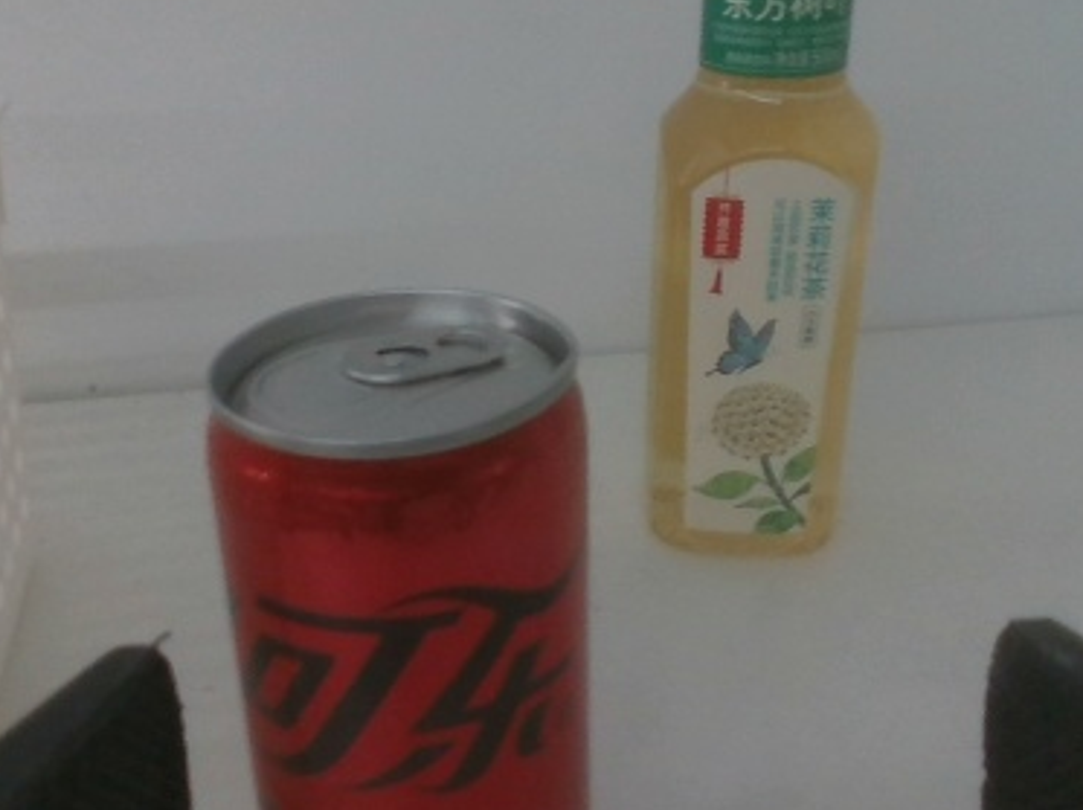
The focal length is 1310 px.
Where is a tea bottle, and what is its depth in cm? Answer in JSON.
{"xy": [767, 239], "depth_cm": 34.8}
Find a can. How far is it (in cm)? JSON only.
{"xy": [405, 596], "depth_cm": 17.4}
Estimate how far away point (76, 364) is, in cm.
52.4
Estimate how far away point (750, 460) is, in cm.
38.5
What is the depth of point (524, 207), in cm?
52.3
